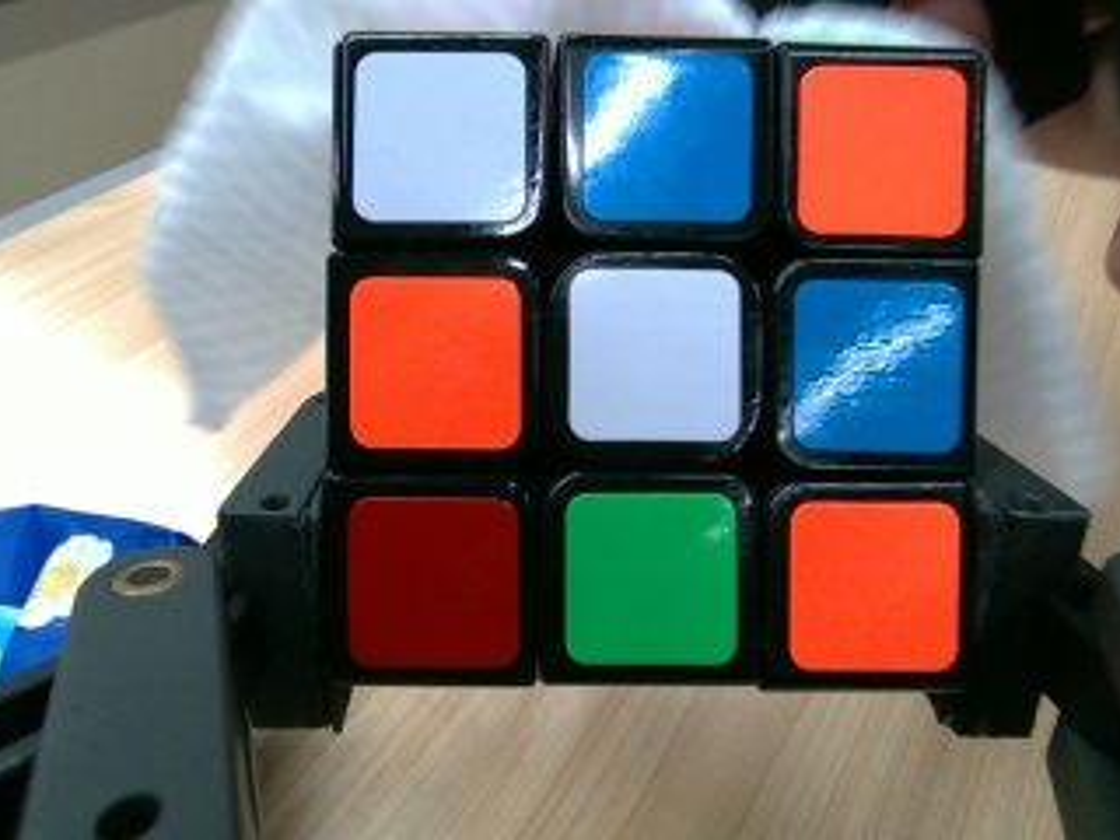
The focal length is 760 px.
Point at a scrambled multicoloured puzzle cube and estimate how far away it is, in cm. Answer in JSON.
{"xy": [652, 271], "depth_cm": 6.8}
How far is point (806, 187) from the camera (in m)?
0.066
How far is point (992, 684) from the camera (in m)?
0.074
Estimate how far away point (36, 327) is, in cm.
34.8
